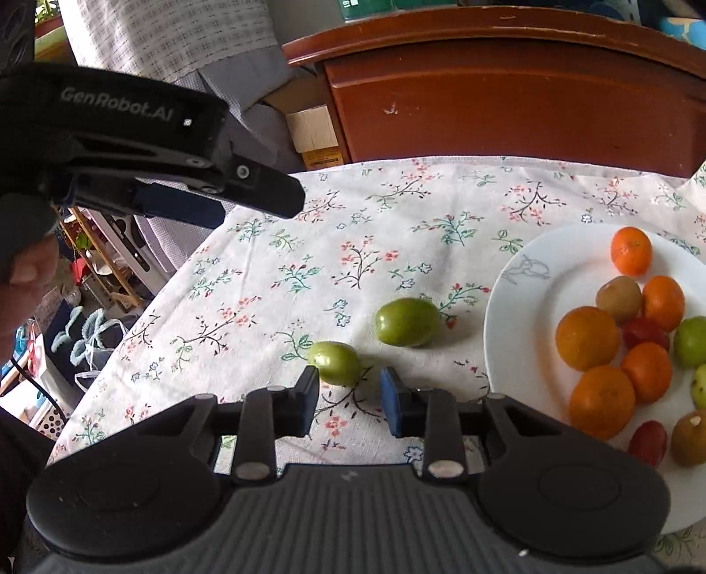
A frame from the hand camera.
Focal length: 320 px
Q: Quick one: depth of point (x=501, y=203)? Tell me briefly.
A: The depth is 0.249 m.
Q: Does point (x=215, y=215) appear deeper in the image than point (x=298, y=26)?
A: No.
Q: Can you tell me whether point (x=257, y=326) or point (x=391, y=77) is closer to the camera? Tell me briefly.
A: I'd say point (x=257, y=326).
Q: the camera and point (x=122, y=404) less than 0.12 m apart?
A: No.
